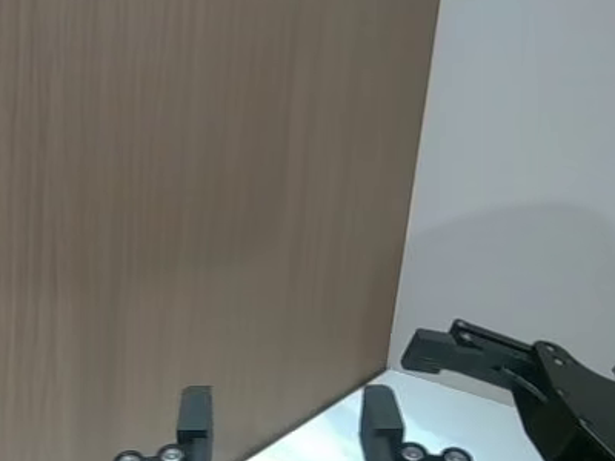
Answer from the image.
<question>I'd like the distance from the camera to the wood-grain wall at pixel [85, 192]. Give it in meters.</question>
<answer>The depth is 0.351 m.</answer>
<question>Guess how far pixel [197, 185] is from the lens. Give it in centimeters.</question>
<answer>I'd estimate 43.9 cm.</answer>
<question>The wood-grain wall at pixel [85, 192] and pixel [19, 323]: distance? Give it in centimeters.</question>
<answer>I get 8.4 cm.</answer>
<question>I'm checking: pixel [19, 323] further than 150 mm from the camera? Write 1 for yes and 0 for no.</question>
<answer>1</answer>
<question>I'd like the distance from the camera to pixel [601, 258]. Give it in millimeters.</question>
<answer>Roughly 681 mm.</answer>
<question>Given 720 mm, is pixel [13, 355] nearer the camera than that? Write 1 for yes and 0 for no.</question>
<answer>1</answer>
